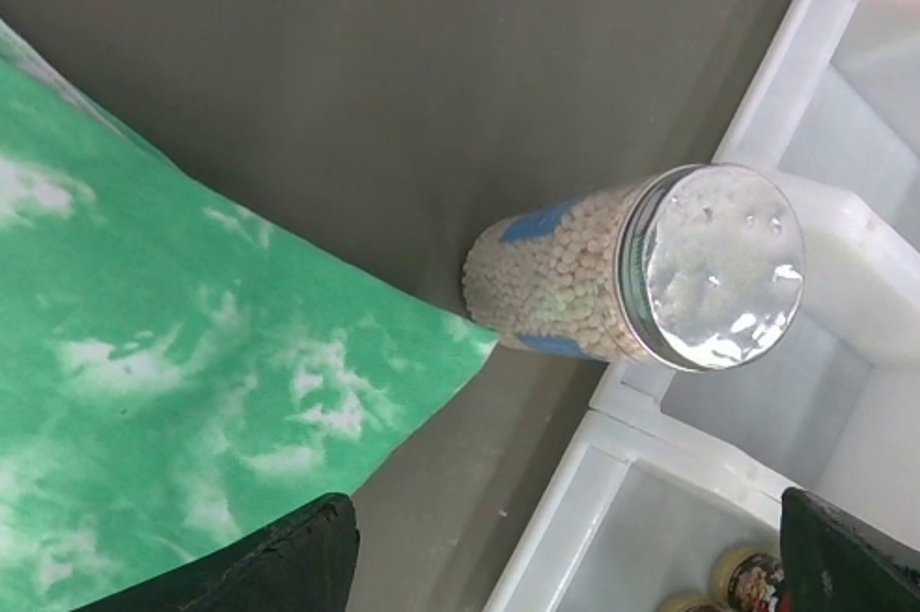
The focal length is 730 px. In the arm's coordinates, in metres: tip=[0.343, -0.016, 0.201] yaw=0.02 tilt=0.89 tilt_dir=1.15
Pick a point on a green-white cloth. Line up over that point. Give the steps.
Green-white cloth: pixel (174, 372)
Going straight down, the gripper lands at: (401, 437)
Offset right in the image ≈ -0.075 m
Offset up in the image ≈ 0.025 m
Image right, in the arm's axes = (cos(yaw), sin(yaw)) = (cos(0.02), sin(0.02)) = (1.000, 0.020)
Image up, in the arm's axes = (-sin(yaw), cos(yaw)) = (-0.020, 1.000)
Move = offset right × image right + offset up × image up = -0.075 × (1.000, 0.020) + 0.025 × (-0.020, 1.000) = (-0.075, 0.024) m
Target = tip + move = (0.343, -0.016) + (-0.075, 0.024) = (0.268, 0.008) m
Length of the move = √((-0.075)² + 0.024²) = 0.079 m
Lined up before the move (within 0.02 m)? 0.079 ≥ 0.02, so no
